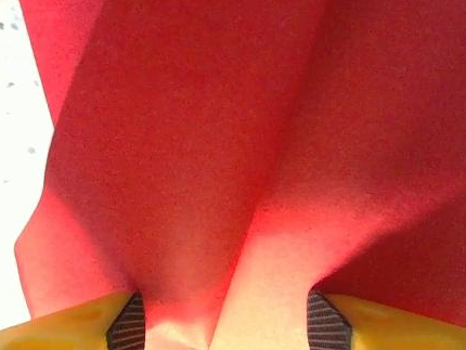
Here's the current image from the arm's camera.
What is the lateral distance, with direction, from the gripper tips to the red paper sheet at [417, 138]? 29 mm to the right, roughly.
